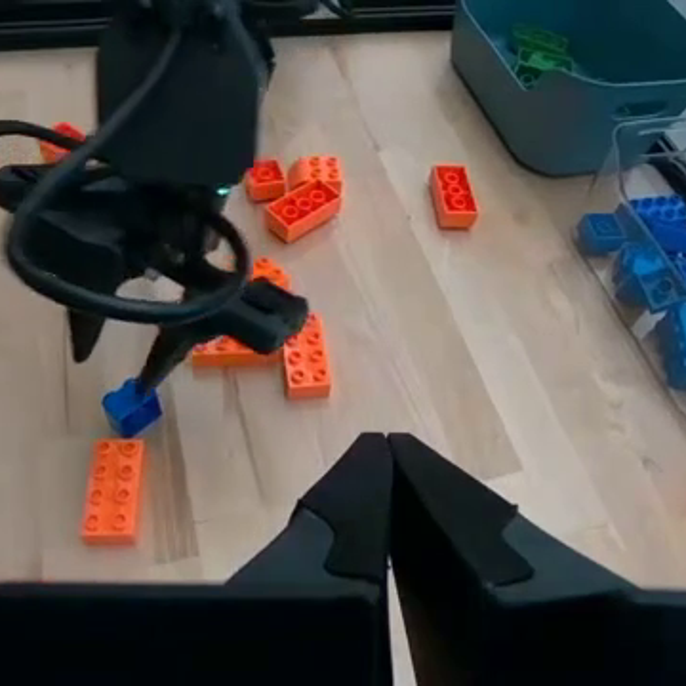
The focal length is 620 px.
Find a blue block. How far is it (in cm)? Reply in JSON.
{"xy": [132, 410], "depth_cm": 40.6}
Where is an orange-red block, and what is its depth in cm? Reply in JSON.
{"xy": [454, 202], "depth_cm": 56.5}
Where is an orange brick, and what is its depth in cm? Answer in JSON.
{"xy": [305, 359], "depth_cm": 45.9}
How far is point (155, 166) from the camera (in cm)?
24.4
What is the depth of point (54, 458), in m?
0.413
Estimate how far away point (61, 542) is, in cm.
38.5
